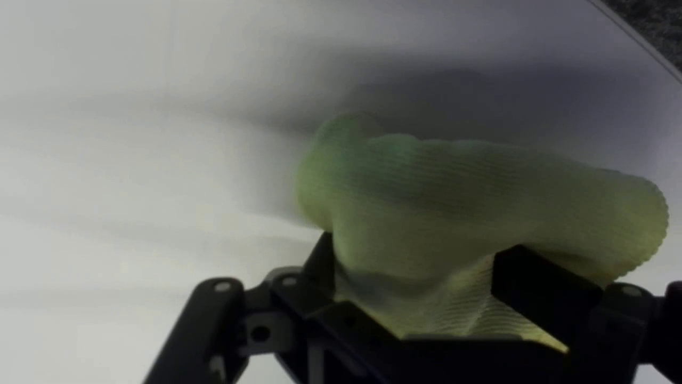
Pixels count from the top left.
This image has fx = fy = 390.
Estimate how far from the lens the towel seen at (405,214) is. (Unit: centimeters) 11.2cm
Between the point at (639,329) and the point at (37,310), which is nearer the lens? the point at (639,329)
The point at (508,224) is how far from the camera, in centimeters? 11.2cm
